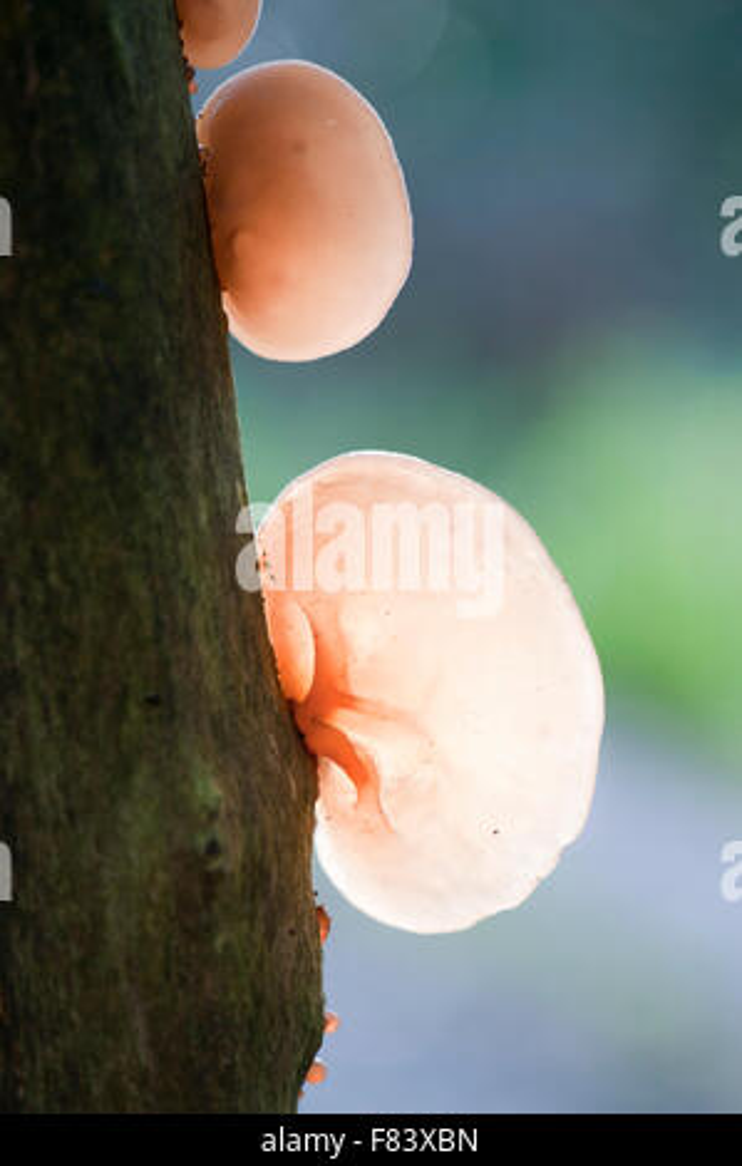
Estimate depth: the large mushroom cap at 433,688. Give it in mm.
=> 245 mm.
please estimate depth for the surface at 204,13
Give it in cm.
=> 23.2 cm.
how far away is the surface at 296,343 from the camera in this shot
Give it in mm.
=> 251 mm.
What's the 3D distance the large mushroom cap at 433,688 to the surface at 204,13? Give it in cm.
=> 9.1 cm.
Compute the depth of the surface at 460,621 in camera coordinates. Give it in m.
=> 0.242 m.
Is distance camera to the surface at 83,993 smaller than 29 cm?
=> Yes.
